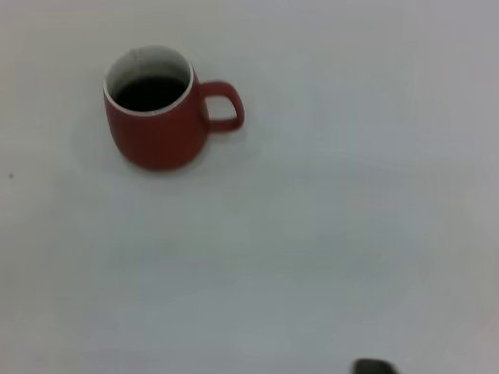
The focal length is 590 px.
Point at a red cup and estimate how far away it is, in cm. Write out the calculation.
Location: (154, 132)
Opposite edges: (130, 50), (199, 152)
Apparent size = √((199 − 130)² + (152 − 50)²) = 123 px
Physical size ≈ 11.2 cm
Depth = focal length × physical size / apparent size = 590 × 11.2 / 123 = 53.7 cm
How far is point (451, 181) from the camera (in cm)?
56.5
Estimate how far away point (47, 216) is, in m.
0.563
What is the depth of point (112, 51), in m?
0.654
